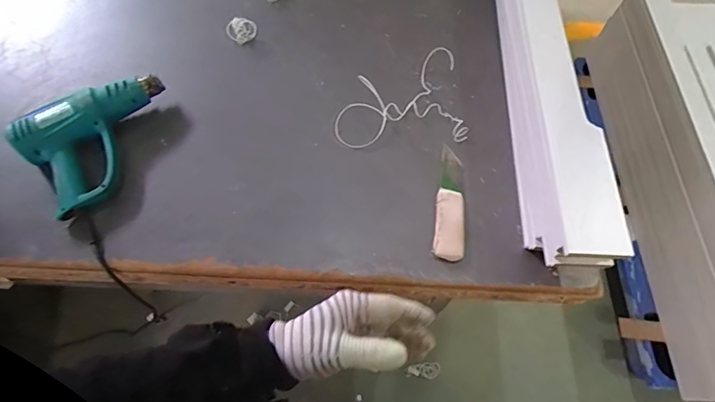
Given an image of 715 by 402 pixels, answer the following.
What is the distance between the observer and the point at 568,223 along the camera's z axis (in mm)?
571

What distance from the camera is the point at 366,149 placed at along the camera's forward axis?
0.749 metres

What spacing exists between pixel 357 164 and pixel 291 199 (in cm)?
12.6

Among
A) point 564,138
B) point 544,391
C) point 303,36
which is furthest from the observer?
point 544,391

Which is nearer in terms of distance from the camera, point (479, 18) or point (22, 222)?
point (22, 222)

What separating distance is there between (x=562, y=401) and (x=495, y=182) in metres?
0.989

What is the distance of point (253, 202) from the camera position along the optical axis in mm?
702

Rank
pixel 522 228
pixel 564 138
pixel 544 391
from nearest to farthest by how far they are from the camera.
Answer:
pixel 564 138, pixel 522 228, pixel 544 391

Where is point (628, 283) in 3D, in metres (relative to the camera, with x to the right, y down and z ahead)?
(0.807, 0.245, 1.319)

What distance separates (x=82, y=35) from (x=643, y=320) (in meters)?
1.541

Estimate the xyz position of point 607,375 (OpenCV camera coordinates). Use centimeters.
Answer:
(76.1, 53.2, 135.1)

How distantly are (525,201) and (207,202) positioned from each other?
499 millimetres

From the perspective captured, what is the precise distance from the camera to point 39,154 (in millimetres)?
647

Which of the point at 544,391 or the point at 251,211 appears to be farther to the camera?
the point at 544,391

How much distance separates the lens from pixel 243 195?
2.285 feet

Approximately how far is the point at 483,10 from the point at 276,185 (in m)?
0.567

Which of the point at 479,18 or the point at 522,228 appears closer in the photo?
the point at 522,228

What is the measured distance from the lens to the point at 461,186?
72.5cm

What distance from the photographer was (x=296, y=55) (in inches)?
33.63

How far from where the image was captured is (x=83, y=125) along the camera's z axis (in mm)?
668

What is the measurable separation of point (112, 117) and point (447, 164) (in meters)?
0.545

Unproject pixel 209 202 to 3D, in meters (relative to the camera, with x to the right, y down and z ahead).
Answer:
(-0.231, 0.002, 0.685)

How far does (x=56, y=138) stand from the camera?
0.654m
